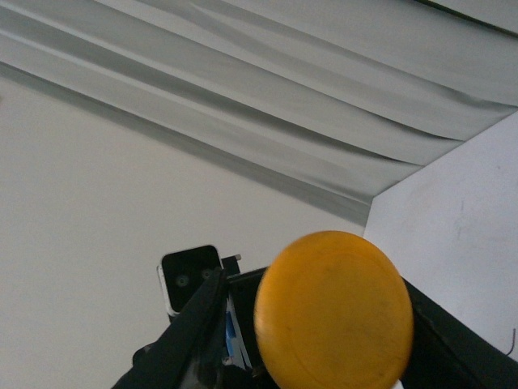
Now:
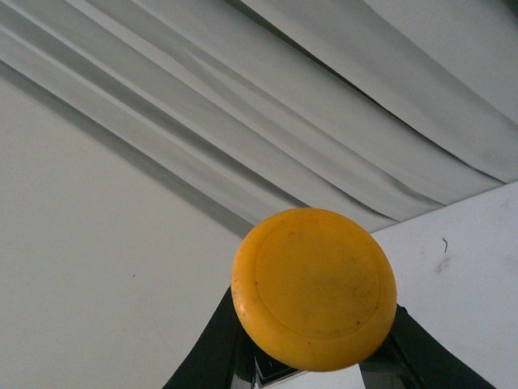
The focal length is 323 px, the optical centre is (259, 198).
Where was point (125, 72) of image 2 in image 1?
[138, 46]
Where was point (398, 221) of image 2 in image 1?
[463, 141]
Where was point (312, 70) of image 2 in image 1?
out of view
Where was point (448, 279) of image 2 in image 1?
out of view
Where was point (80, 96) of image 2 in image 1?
[105, 87]
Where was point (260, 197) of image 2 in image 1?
[302, 148]
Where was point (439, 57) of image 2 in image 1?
out of view
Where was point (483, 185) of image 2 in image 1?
out of view
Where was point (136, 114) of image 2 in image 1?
[160, 90]
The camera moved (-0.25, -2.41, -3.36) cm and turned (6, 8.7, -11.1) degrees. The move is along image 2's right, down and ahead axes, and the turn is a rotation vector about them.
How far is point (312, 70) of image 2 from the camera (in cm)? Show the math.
Same point in image 1: out of view, so can't triangulate
Depth ~ 44.3 cm
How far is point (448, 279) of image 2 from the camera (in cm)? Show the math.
Same point in image 1: out of view, so can't triangulate
Depth ~ 47.9 cm
